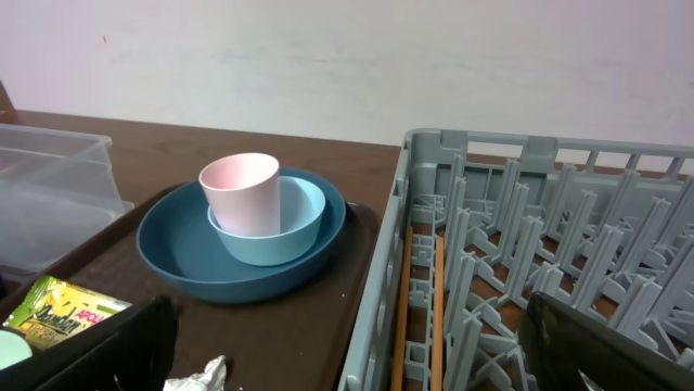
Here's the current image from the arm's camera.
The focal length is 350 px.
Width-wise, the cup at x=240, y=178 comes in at 6.5 cm.
